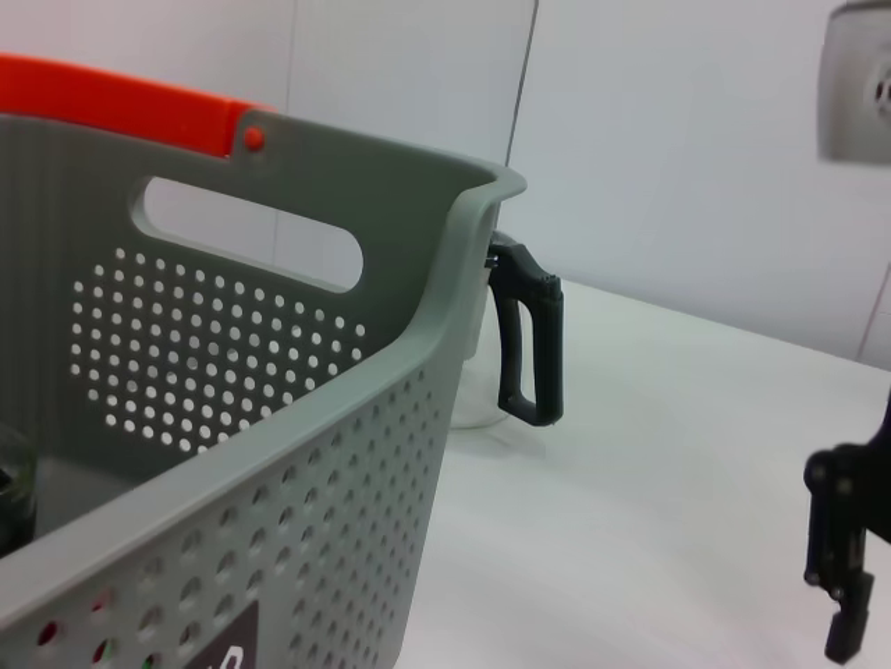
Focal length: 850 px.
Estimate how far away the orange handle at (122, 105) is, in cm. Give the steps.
Real span ≈ 2.4 cm
Opposite edges: (117, 132), (128, 76)
Span in the image = √((128 − 117)² + (132 − 76)²) = 57 px
Depth = focal length × real span / span in the image = 850 × 2.4 / 57 = 35.8 cm
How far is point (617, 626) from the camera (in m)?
0.378
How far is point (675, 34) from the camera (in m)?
0.799
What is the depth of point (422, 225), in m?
0.311
